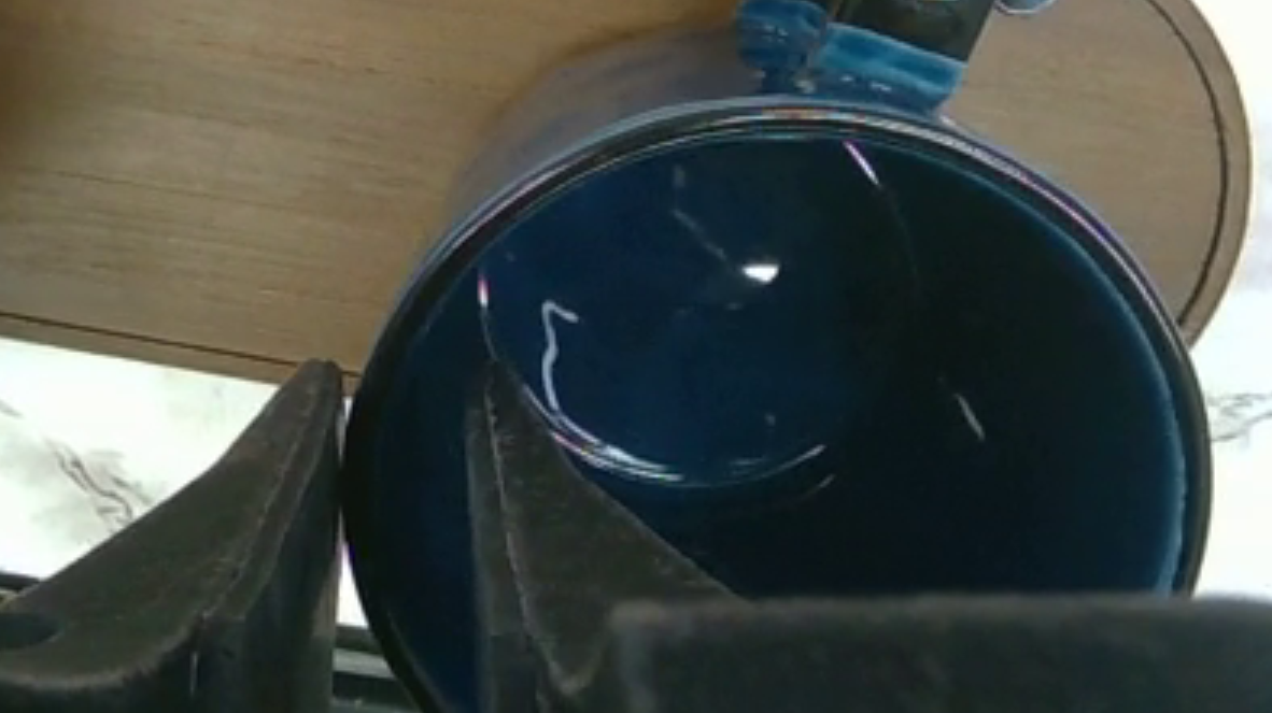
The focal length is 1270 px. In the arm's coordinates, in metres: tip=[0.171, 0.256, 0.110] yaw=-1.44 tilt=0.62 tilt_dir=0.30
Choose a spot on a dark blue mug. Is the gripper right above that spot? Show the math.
Dark blue mug: at (799, 317)
Spot straight below the gripper: (412, 397)
Gap right in the image ≈ 0.052 m
Gap up in the image ≈ -0.007 m (measured parallel to the ground, though from here the point appears above the landing spot)
Image right, in the arm's axes = (cos(yaw), sin(yaw)) = (cos(-1.44), sin(-1.44)) = (0.130, -0.991)
Image up, in the arm's axes = (-sin(yaw), cos(yaw)) = (0.991, 0.130)
Move = gap right * image right + gap up * image up = 0.052 * (0.130, -0.991) + (-0.007) * (0.991, 0.130) = (0.000, -0.052) m
New position = tip + move = (0.171, 0.256) + (0.000, -0.052) = (0.171, 0.204) m
Distance to move = sqrt(0.000^2 + (-0.052)^2) = 0.052 m
Lined up (within 0.02 m)? 0.052 >= 0.02, so no
